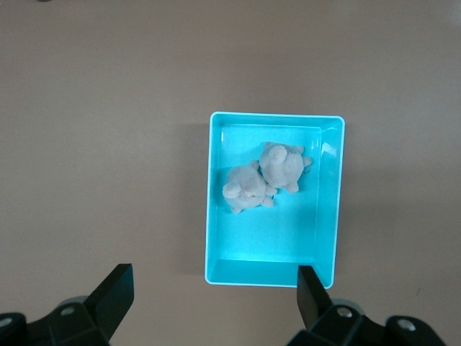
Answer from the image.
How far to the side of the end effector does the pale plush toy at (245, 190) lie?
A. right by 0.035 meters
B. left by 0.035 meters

A

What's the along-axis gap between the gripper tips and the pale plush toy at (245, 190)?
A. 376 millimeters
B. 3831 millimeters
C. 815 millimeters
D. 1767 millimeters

A

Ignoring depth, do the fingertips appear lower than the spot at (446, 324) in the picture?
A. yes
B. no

B

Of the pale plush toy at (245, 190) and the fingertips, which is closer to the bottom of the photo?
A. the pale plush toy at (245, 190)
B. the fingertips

B

